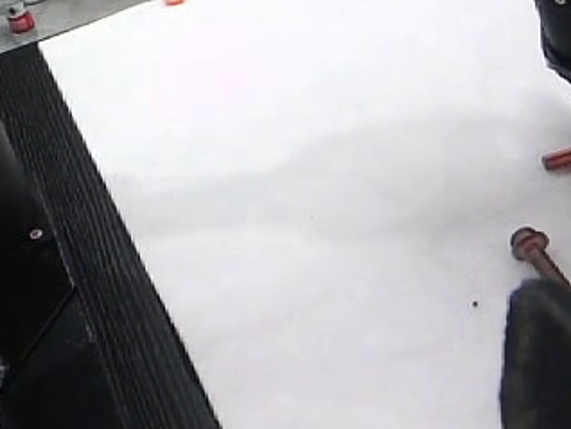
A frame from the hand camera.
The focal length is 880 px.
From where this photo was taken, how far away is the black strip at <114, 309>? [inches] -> Somewhere near 20 in.
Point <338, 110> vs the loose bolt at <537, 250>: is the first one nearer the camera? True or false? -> False
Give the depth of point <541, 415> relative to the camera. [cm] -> That's 10 cm.
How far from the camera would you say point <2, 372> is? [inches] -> Somewhere near 19 in.
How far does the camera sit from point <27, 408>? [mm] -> It's 465 mm away.
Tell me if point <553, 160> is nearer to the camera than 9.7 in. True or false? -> False
